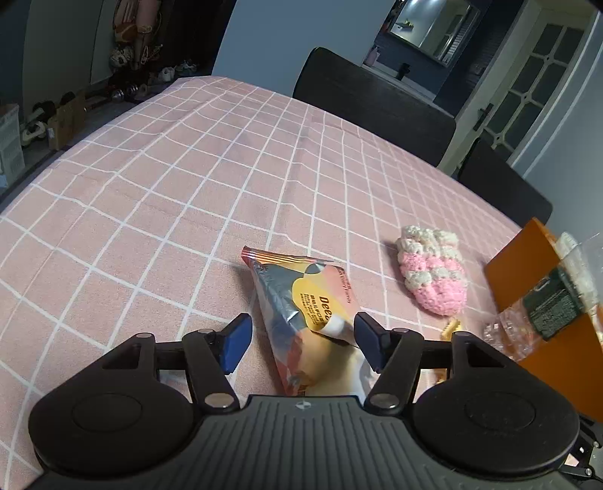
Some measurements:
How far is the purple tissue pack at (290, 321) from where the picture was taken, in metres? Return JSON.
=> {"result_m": null}
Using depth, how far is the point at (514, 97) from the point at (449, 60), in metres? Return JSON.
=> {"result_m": 0.87}
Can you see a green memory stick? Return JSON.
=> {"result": false}
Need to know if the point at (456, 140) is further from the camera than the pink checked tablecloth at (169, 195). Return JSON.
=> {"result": true}
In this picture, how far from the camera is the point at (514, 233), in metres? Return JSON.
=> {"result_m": 0.60}
